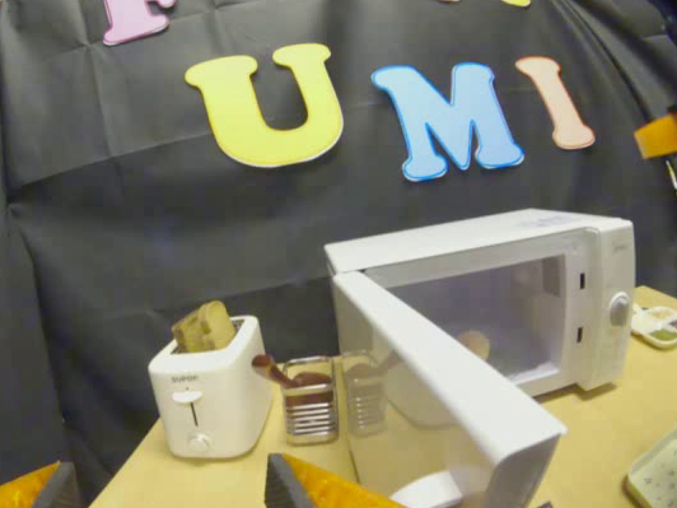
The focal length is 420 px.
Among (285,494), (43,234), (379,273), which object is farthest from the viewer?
(43,234)

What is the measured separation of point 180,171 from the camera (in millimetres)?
814

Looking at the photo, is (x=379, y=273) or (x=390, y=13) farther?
(x=390, y=13)

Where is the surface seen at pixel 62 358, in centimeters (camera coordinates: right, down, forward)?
(-62.4, 28.2, 75.4)

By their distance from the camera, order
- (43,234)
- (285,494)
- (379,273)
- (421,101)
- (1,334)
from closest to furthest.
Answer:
(285,494) → (379,273) → (1,334) → (43,234) → (421,101)

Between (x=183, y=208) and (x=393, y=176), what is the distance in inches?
18.78

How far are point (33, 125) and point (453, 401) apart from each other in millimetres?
1030

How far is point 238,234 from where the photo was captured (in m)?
0.841

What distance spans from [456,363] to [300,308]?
687mm

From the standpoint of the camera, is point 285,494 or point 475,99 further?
point 475,99

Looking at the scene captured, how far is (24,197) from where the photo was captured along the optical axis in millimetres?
719

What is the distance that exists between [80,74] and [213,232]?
0.581 m

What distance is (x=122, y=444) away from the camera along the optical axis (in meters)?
0.806

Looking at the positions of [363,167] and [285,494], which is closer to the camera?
[285,494]

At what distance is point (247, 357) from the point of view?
530 mm

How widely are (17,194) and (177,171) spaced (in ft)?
1.302

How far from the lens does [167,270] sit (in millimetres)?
807

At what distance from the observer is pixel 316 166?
2.894 ft

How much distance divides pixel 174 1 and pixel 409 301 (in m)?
1.030

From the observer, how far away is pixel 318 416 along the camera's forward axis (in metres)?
0.531

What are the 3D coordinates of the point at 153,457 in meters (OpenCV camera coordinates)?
(-0.243, 0.342, 0.480)

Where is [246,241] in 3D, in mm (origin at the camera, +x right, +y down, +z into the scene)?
(-194, -31, 845)

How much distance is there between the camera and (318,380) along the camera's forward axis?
1.726 ft
